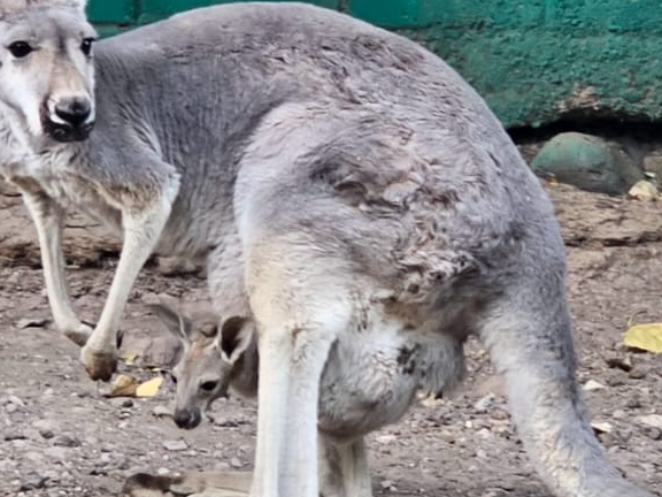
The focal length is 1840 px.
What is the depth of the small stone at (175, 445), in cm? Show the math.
Edges: (162, 446), (187, 444)
Physical span ~ 6.8 cm
Span in pixels = sqrt((187 - 162)**2 + (446 - 444)**2) = 25 px
Distance = focal length * physical span / span in pixels = 1840 * 6.8 / 25 = 500.5 cm
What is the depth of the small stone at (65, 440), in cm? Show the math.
Edges: (54, 439), (80, 443)
Physical span ~ 7.3 cm
Span in pixels = sqrt((80 - 54)**2 + (443 - 439)**2) = 26 px
Distance = focal length * physical span / span in pixels = 1840 * 7.3 / 26 = 516.6 cm
